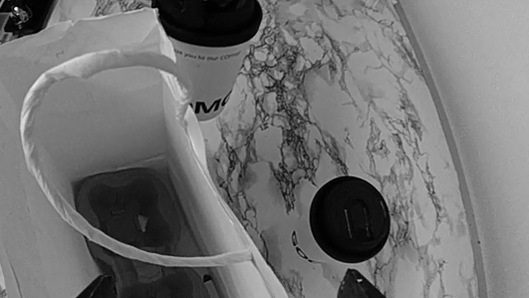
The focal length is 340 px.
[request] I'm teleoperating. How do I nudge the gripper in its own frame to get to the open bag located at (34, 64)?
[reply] left: 119 millimeters / up: 36 millimeters / forward: 125 millimeters
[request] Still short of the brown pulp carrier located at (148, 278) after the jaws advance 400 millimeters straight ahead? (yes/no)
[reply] no
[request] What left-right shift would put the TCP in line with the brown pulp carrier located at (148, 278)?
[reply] left: 76 millimeters
